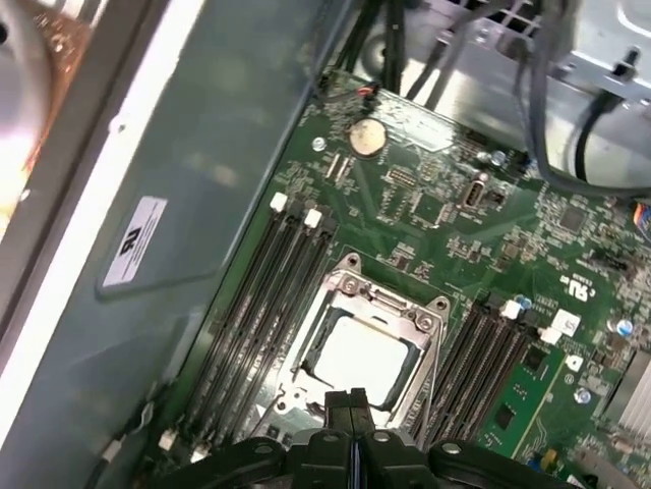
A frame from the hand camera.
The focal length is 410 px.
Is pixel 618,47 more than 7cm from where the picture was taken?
yes

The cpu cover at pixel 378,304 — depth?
22cm

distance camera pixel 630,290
22cm

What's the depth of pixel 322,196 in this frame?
23cm

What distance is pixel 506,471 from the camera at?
10cm

